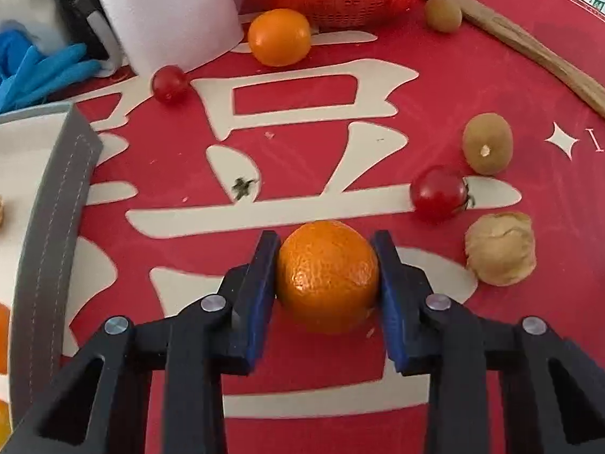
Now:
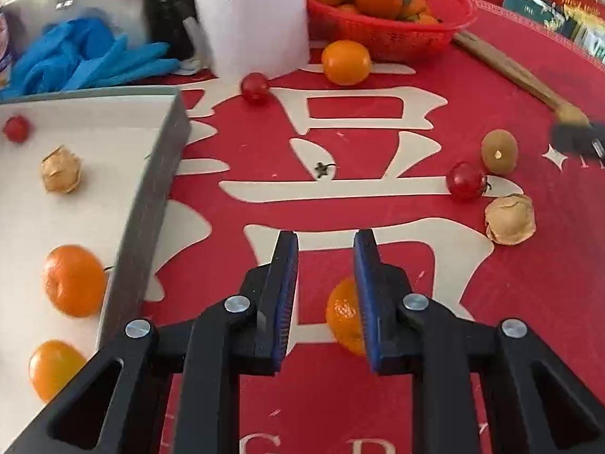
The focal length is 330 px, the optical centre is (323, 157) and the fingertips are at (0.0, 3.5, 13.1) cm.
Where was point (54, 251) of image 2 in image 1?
out of view
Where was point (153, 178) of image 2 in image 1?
[47, 215]
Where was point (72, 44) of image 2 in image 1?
out of view
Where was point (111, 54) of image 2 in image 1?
[22, 70]
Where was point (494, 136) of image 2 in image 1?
[481, 123]
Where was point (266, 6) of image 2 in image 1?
out of view
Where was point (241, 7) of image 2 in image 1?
out of view
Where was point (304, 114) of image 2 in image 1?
[228, 112]
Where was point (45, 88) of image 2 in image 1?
out of view
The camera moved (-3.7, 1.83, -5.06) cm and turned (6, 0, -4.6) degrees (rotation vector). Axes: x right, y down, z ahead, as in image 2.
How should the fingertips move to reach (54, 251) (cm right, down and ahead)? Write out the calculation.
Same point in image 1: out of view, so can't triangulate
Depth by eye ≈ 11.3 cm
Right of the camera ≈ -12.8 cm
Down from the camera ≈ 4.5 cm
From the fingertips = (right, down, depth) - fingertips = (-12.8, 4.5, 11.3) - (0.0, 3.5, 13.1) = (-12.8, 1.0, -1.8) cm
Would the fingertips close on that exact spot? no
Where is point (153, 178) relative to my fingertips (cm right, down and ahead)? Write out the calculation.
Same point in image 1: (47, 215)
Lens distortion: too large to triangulate
Depth by eye ≈ 15.2 cm
Right of the camera ≈ -8.7 cm
Down from the camera ≈ 1.0 cm
From the fingertips = (right, down, depth) - fingertips = (-8.7, 1.0, 15.2) - (0.0, 3.5, 13.1) = (-8.7, -2.5, 2.1) cm
Would the fingertips close on that exact spot? no
